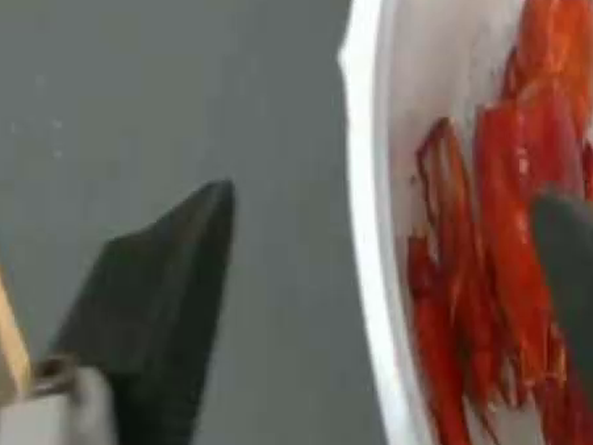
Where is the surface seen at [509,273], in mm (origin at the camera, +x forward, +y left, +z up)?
(161, -55, -10)

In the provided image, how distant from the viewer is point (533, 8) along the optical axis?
0.599ft

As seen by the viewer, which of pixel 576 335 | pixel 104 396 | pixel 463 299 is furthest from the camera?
pixel 463 299

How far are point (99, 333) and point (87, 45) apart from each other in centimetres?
14.6

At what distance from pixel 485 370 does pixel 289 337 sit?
0.059 metres

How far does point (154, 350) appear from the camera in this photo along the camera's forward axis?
8.7 centimetres

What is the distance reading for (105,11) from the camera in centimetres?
22.0

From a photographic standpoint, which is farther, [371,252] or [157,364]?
[371,252]

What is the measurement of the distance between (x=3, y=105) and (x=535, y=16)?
0.170 metres

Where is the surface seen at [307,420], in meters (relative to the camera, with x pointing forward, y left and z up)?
(0.192, -0.004, -0.045)

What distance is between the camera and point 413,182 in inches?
7.48

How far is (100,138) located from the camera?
212 millimetres

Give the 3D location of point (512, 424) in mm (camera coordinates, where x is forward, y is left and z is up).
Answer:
(187, -65, -45)

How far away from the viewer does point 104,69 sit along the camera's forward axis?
0.216 meters

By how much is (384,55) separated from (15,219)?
0.462 feet

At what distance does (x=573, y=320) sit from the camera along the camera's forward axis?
0.108 m

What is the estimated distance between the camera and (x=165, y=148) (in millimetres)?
210

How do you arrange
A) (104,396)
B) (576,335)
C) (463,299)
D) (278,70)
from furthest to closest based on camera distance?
(278,70)
(463,299)
(576,335)
(104,396)

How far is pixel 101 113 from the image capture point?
21.3 cm

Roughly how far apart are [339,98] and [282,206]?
0.033m

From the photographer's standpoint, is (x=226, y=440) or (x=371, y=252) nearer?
(x=371, y=252)

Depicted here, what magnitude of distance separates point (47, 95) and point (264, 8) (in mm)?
75

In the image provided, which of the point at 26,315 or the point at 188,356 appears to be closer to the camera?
the point at 188,356
